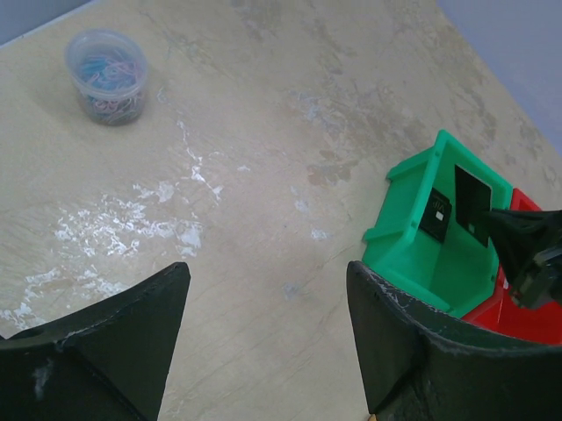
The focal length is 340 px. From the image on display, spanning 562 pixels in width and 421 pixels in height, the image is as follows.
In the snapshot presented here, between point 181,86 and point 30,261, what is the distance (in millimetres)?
211

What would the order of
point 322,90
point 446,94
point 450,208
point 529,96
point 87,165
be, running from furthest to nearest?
point 529,96 > point 446,94 > point 450,208 > point 322,90 > point 87,165

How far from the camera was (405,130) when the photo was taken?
460 millimetres

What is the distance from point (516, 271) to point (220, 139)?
0.301 metres

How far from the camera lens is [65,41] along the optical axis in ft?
1.032

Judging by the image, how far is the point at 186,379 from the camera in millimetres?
291

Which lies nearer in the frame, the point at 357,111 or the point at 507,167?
the point at 357,111

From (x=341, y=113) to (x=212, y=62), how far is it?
6.43 inches

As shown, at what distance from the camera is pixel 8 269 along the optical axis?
26.0cm

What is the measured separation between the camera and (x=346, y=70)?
443 mm

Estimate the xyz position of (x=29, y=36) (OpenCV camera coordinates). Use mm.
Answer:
(-230, -159, 304)

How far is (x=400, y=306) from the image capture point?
0.093 meters

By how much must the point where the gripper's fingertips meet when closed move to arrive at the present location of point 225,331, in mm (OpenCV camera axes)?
(-47, 84, 164)

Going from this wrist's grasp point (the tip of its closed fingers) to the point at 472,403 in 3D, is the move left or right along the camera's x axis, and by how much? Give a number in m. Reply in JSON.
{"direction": "right", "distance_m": 0.039}

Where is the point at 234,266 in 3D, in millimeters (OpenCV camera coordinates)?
(-49, 51, 329)

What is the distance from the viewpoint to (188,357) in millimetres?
296

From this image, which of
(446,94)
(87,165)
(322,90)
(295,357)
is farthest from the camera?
(446,94)

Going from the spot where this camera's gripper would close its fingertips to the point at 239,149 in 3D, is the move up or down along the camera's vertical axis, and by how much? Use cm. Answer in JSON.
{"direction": "up", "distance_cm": 9.2}

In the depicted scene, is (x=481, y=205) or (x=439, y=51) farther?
(x=439, y=51)

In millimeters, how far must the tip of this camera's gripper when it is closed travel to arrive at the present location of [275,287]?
198

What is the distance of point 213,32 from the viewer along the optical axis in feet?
1.241

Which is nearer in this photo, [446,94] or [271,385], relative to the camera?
[271,385]

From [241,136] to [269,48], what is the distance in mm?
124

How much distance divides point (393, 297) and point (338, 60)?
1.342 ft

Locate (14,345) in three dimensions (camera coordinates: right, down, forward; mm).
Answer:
(-49, 24, 61)

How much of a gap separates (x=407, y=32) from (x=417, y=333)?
21.73 inches

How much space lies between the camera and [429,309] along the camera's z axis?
0.304ft
